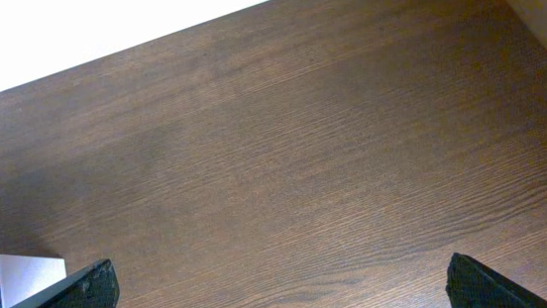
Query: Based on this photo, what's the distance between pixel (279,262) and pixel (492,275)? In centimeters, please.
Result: 30.8 cm or so.
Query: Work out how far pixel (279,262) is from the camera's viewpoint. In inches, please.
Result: About 14.5 in from the camera.
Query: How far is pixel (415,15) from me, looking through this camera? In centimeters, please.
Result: Its depth is about 48.4 cm.
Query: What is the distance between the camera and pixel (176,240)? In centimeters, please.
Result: 38.2 cm, roughly.
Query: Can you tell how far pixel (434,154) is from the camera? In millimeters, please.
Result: Looks like 405 mm.
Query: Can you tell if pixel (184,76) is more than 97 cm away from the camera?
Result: No.
